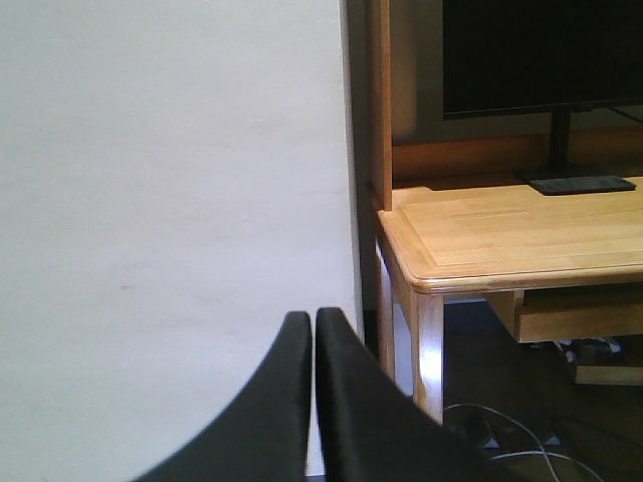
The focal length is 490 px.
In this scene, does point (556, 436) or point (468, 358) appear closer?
point (556, 436)

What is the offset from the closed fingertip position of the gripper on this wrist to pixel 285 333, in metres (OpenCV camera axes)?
(-0.005, -0.007, -0.020)

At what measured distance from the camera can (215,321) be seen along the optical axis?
3.294 feet

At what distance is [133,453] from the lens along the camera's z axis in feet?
3.65

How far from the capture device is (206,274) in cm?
97.0

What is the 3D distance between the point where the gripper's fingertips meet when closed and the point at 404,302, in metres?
0.68

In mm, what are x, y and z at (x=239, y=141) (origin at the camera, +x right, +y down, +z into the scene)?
(-128, -140, 884)

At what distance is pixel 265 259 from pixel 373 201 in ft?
0.81

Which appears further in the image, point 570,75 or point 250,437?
point 570,75

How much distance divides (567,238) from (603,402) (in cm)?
96.2

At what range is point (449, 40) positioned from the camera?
35.78 inches

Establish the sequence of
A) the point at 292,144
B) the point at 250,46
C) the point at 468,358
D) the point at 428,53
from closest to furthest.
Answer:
the point at 250,46 → the point at 292,144 → the point at 428,53 → the point at 468,358

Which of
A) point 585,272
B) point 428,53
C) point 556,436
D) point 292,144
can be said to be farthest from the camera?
point 556,436

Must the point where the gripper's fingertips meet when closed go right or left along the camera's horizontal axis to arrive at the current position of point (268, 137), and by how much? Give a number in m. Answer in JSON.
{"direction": "left", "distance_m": 0.076}

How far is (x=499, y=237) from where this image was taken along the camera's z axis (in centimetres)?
77.6

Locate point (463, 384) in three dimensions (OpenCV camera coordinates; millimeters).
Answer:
(470, 508, 1557)

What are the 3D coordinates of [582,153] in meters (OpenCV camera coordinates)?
(0.607, -0.151, 1.132)

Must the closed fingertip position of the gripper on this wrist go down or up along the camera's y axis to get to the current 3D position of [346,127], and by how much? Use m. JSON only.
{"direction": "up", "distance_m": 0.194}

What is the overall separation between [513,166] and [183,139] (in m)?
0.72

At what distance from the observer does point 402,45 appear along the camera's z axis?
1089 millimetres

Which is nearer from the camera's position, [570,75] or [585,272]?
[585,272]

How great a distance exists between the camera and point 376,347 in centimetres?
128.3

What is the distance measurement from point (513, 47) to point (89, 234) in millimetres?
852

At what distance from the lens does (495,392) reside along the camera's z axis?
1515 mm

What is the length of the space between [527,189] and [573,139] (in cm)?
23.9

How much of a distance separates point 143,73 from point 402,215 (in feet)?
1.68

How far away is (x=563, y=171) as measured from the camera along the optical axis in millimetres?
1072
